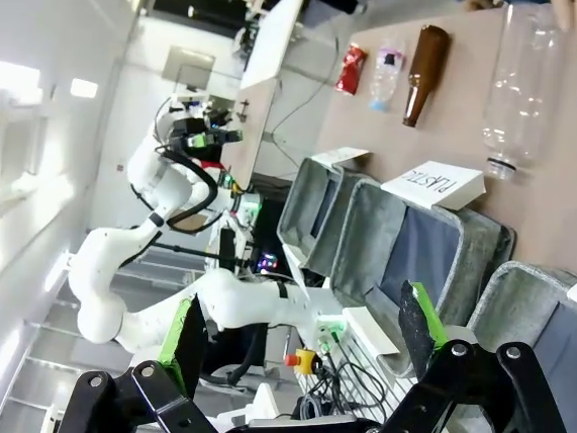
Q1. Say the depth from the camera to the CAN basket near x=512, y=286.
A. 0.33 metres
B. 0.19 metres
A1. A

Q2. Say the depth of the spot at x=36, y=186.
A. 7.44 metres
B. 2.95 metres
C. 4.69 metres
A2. B

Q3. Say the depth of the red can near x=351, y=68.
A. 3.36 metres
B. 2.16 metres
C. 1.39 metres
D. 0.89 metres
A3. D

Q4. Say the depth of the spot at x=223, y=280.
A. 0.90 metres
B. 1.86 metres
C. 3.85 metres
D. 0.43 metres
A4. A

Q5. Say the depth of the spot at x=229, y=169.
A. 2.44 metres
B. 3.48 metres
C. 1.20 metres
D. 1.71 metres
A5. A

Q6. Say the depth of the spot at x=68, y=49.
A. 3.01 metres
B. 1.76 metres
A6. A

